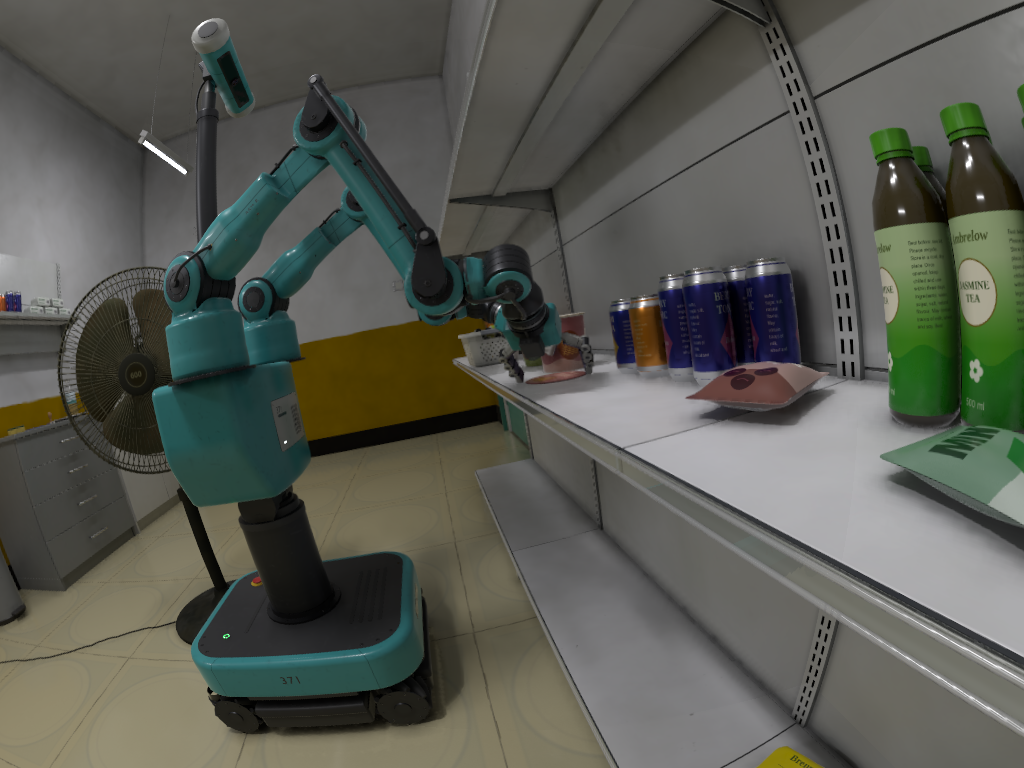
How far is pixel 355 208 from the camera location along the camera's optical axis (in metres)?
0.938

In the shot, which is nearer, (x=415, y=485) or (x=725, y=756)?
(x=725, y=756)

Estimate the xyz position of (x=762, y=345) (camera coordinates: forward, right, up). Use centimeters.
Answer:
(43.9, 28.1, 4.3)

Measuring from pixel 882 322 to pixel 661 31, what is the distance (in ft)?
1.570

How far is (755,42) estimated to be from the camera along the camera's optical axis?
1.223 ft

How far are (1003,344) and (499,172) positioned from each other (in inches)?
41.60

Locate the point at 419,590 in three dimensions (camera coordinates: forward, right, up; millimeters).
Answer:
(1052, -242, -541)

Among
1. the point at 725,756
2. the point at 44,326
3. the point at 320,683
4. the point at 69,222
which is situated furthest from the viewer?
the point at 69,222

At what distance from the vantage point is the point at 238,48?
2.165 meters

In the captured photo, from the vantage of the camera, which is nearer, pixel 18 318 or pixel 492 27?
pixel 492 27

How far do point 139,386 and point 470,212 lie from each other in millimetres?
1127

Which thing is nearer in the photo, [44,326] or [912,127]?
[912,127]

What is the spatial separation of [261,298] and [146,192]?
3.889 meters

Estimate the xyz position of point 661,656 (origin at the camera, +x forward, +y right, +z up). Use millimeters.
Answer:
(733, 300, -546)

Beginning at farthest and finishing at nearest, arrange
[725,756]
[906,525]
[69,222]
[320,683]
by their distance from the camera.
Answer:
[69,222] → [320,683] → [725,756] → [906,525]

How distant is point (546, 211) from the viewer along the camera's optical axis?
48.58 inches

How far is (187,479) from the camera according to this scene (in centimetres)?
65.4

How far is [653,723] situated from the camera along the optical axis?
568mm

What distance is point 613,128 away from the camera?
0.783 m

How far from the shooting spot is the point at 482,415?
3784 millimetres

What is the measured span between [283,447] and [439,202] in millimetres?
3235

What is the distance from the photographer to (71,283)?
78.05 inches

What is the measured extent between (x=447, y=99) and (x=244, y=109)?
10.129 ft
